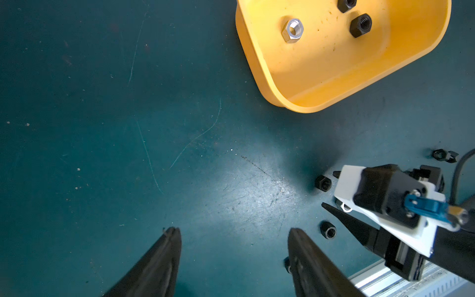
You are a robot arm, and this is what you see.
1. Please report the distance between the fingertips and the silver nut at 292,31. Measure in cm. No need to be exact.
25 centimeters
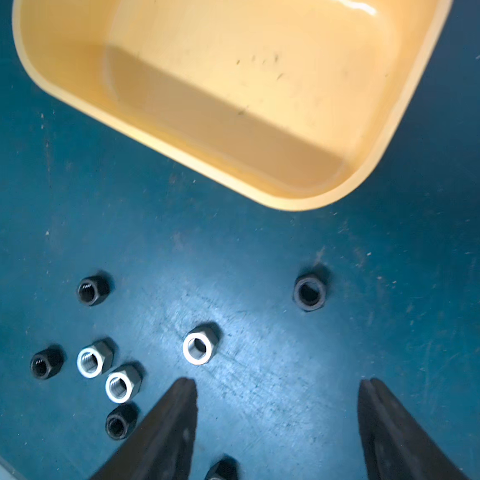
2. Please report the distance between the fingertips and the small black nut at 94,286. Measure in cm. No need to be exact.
20 centimeters
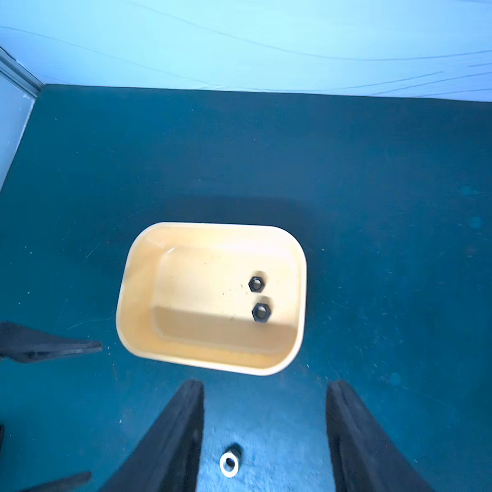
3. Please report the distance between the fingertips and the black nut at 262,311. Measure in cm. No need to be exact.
30 centimeters
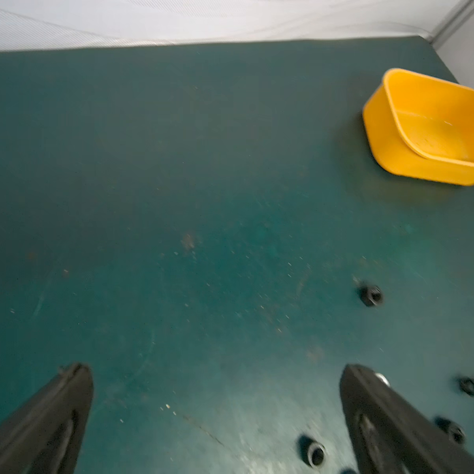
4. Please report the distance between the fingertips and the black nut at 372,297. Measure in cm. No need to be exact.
31 centimeters
